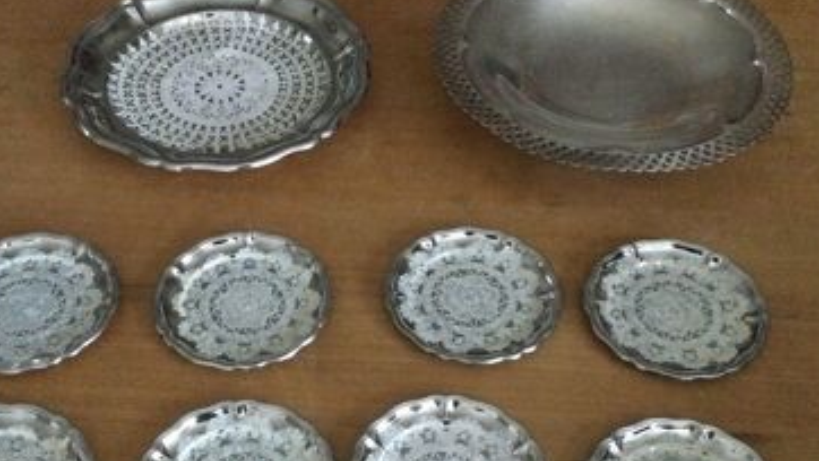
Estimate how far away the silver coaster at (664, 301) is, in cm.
55.8
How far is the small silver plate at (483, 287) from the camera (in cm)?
56.4
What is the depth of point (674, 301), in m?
0.552
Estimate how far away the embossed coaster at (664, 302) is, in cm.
55.8
